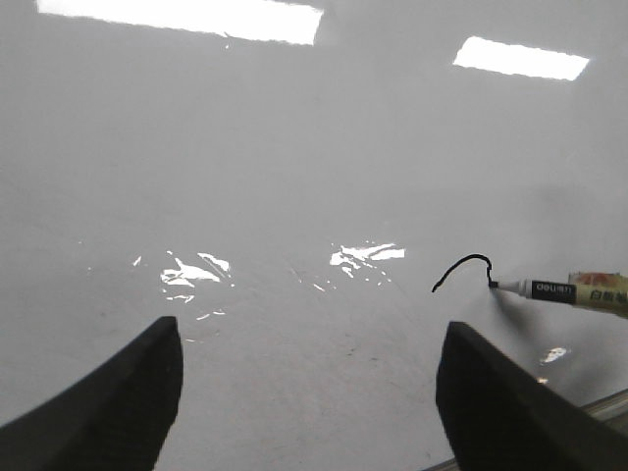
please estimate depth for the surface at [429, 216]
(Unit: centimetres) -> 33.9
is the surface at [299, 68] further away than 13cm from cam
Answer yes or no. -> Yes.
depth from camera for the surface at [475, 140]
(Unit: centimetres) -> 36.4
